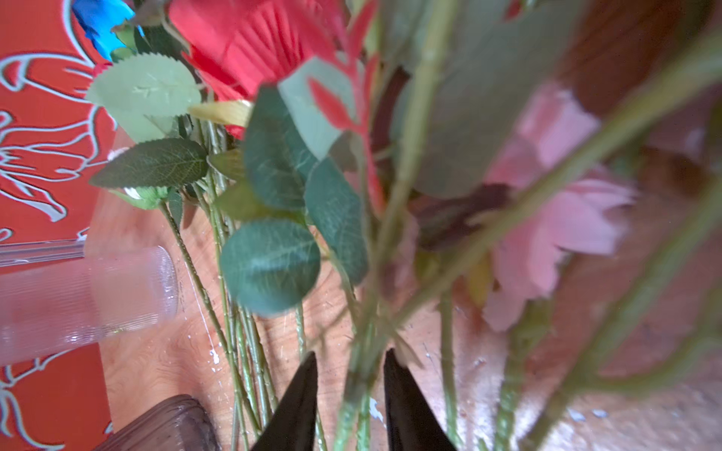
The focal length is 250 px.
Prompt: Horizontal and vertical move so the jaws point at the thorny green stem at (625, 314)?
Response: 0.08 metres to the right and 0.03 metres up

